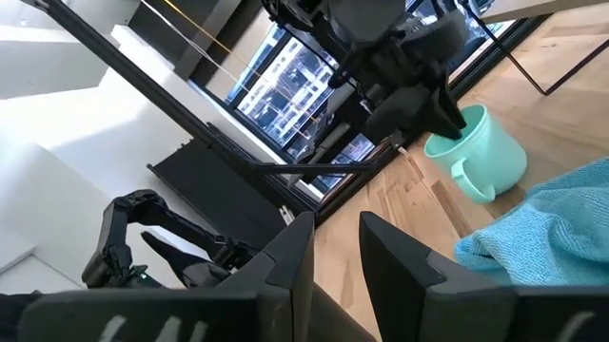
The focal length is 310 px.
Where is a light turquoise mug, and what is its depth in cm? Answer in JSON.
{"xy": [482, 158], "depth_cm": 33.9}
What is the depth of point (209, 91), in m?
3.610
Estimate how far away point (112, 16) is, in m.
3.339
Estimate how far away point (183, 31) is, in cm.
345.8
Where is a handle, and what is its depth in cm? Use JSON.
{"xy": [482, 196], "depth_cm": 33.9}
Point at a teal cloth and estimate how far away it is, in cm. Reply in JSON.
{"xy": [542, 247], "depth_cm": 21.7}
